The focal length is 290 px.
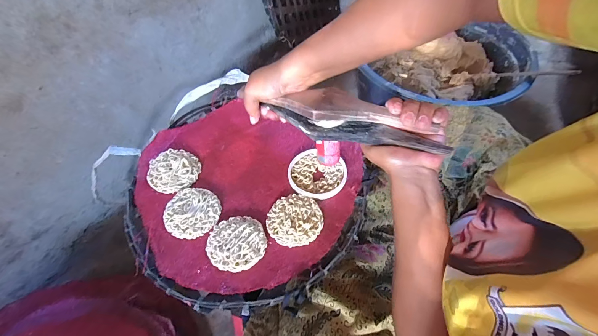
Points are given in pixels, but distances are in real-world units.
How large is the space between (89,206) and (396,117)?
0.594m

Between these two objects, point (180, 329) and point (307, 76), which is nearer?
point (307, 76)

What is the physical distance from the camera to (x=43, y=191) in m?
0.480

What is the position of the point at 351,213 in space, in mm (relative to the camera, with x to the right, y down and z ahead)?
(74, 65, 406)

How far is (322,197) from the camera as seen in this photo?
0.417 m

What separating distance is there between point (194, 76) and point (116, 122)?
214 mm

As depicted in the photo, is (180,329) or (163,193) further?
(180,329)

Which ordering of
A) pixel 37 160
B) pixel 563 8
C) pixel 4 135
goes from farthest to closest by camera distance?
pixel 37 160, pixel 4 135, pixel 563 8

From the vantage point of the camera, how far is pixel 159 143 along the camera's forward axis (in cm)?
47.9

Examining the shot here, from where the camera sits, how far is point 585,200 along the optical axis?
0.191 meters

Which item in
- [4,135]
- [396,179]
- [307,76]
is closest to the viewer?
[396,179]

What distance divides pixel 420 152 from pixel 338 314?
0.215 meters

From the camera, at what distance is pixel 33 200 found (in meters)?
0.472

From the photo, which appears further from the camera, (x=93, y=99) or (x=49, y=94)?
(x=93, y=99)

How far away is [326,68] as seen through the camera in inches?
13.84

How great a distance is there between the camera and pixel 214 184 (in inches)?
17.38

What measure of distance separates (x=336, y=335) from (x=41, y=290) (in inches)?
21.60

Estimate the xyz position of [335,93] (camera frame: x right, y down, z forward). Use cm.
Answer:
(4.8, -9.8, 37.6)

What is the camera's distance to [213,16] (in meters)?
0.686

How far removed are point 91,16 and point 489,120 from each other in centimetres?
67.8

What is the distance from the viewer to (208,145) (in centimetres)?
48.0

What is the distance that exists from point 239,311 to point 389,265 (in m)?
0.210

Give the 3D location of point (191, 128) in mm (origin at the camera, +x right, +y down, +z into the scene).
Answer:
(-190, -71, 509)
